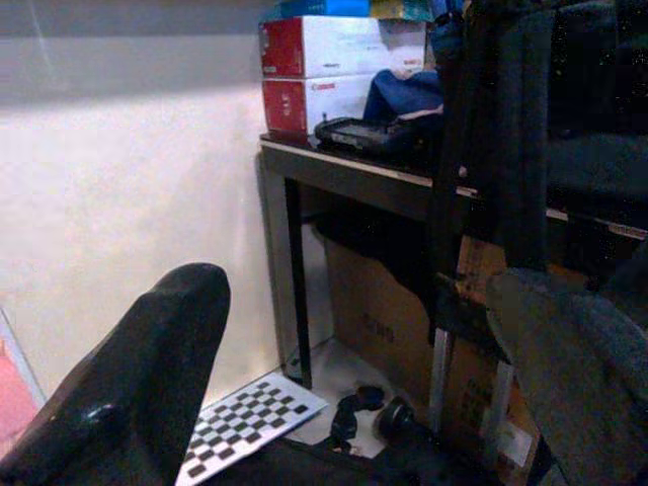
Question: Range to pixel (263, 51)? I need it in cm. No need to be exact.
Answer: 82 centimeters

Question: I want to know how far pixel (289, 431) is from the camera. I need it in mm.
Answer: 948 millimeters

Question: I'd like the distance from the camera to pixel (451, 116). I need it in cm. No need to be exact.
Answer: 43 centimeters

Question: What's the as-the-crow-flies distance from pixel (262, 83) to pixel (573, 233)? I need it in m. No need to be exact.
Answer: 0.66 meters

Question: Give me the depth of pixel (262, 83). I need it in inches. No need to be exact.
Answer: 34 inches

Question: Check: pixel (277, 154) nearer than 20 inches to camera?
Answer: No

